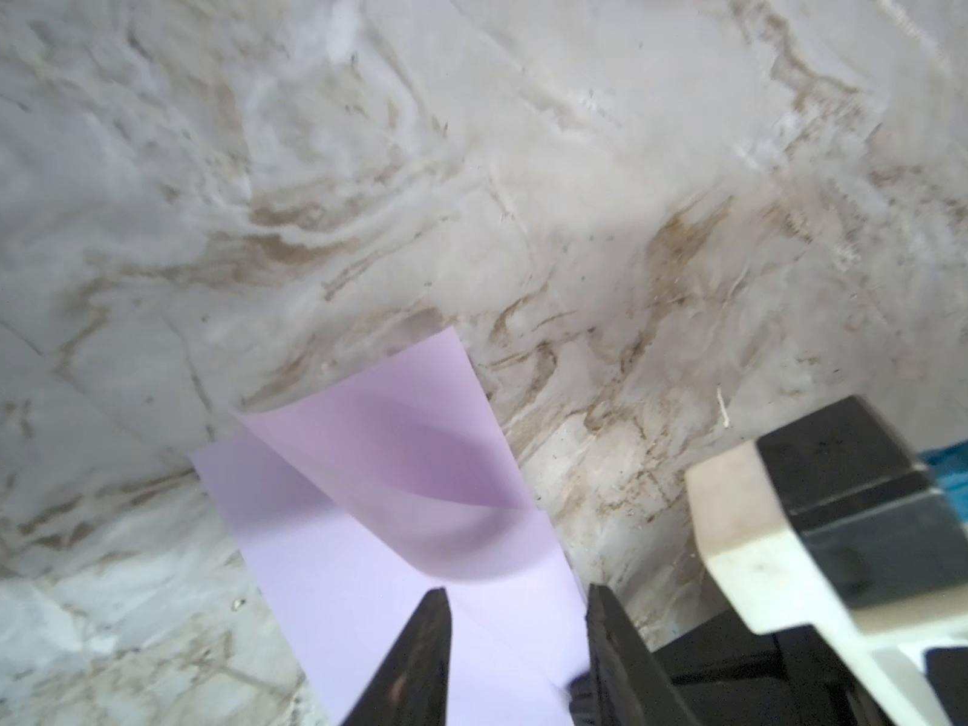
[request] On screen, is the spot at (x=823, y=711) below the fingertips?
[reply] Yes
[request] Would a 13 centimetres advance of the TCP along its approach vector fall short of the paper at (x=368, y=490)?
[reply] No
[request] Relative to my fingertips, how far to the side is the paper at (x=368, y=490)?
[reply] Left: 2.1 inches
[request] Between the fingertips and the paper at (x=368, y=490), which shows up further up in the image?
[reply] The paper at (x=368, y=490)
